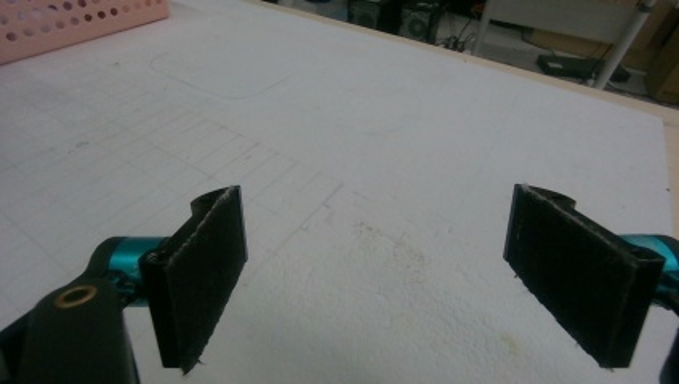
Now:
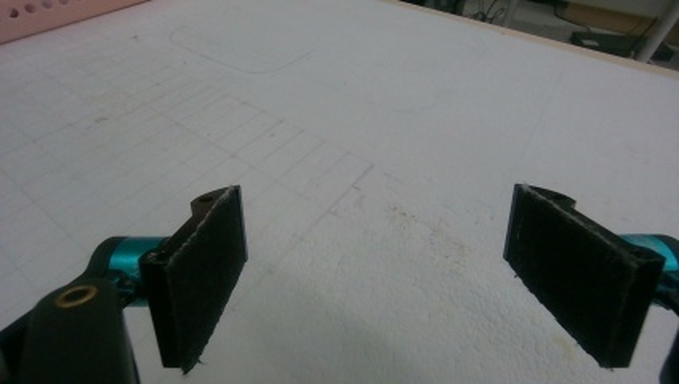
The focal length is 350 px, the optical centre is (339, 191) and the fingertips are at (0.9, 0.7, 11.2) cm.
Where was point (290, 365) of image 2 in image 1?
[262, 370]
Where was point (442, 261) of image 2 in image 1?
[404, 271]
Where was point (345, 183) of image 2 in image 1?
[316, 201]
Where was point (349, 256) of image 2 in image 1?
[319, 268]
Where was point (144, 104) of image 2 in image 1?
[125, 129]
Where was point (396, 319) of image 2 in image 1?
[361, 324]
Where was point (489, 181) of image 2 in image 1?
[448, 197]
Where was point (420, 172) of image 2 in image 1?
[385, 189]
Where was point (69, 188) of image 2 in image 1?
[50, 210]
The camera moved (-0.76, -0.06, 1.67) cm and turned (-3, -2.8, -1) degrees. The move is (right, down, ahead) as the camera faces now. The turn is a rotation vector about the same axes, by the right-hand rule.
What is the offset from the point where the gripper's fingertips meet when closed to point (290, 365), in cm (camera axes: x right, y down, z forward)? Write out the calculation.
In image 1: (262, 370)
Lens distortion: small
Without the rotation = (262, 370) rotated by (3, 2.8, 1) degrees = (279, 345)
Parallax in y = 345 - 365 = -20 px
Pixels from centre = 345 - 191 = 154 px
Depth = (focal length × move down - pixels from centre × move ahead) / parallax = (350 × (-0.06) - 154 × 1.67) / (-20) = (-21 - 257.18) / (-20) = -278.18 / (-20) = 13.9 cm
Right of the camera = (x - centre x) × depth / focal length = (290 - 339) × 13.9 / 350 = -1.9 cm
Down from the camera = (y - centre y) × depth / focal length = (365 - 191) × 13.9 / 350 = 6.9 cm
From the fingertips = (right, down, depth) - fingertips = (-1.9, 6.9, 13.9) - (0.9, 0.7, 11.2) = (-2.8, 6.2, 2.7) cm
Between the fingers? no
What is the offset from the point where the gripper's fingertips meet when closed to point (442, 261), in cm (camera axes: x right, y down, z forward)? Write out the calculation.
In image 1: (404, 271)
Lens distortion: small
Without the rotation = (404, 271) rotated by (3, 2.8, 1) degrees = (420, 254)
Parallax in x = 420 - 442 = -22 px
Pixels from centre = 420 - 339 = 81 px
Depth = (focal length × move right - pixels from centre × move ahead) / parallax = (350 × (-0.76) - 81 × 1.67) / (-22) = (-266 - 135.27) / (-22) = -401.27 / (-22) = 18.2 cm
Right of the camera = (x - centre x) × depth / focal length = (442 - 339) × 18.2 / 350 = 5.4 cm
Down from the camera = (y - centre y) × depth / focal length = (261 - 191) × 18.2 / 350 = 3.6 cm
From the fingertips = (right, down, depth) - fingertips = (5.4, 3.6, 18.2) - (0.9, 0.7, 11.2) = (4.5, 2.9, 7.0) cm
Between the fingers? no
